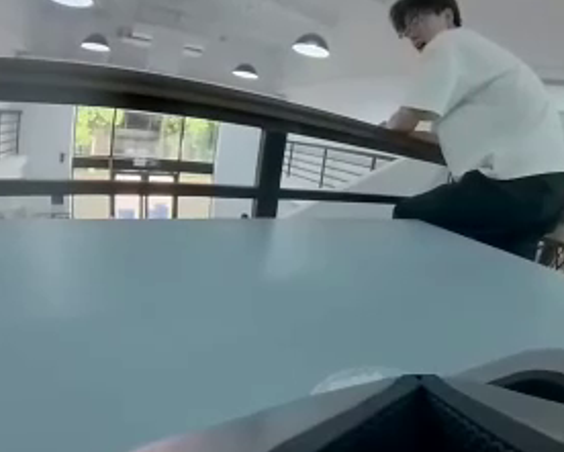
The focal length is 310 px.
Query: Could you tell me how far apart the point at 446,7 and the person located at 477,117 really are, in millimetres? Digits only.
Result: 492
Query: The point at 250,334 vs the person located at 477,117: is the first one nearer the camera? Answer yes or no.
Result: Yes
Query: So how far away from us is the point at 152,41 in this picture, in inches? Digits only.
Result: 220.2
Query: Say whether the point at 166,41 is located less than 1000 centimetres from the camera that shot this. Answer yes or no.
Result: Yes
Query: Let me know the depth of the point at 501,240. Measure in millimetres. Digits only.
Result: 798
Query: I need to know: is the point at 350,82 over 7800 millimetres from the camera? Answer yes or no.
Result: No
